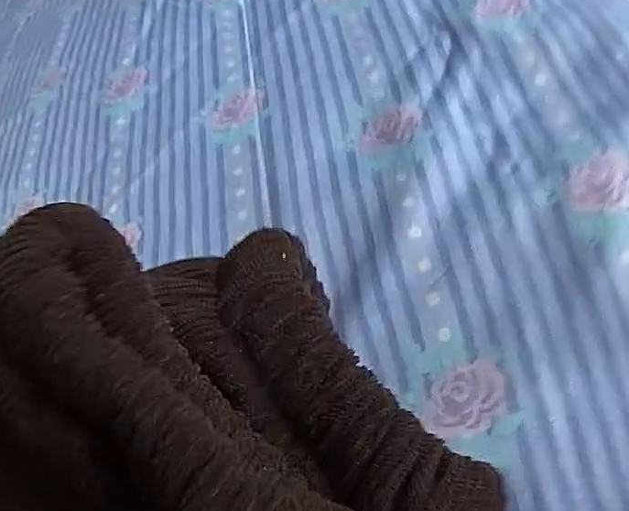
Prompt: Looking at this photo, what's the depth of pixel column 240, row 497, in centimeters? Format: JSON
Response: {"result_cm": 7.9}

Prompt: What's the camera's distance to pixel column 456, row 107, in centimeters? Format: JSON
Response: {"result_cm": 17.0}

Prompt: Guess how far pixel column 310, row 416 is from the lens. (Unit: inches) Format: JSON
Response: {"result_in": 4.0}

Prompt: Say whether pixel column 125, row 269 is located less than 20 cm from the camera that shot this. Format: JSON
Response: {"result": true}

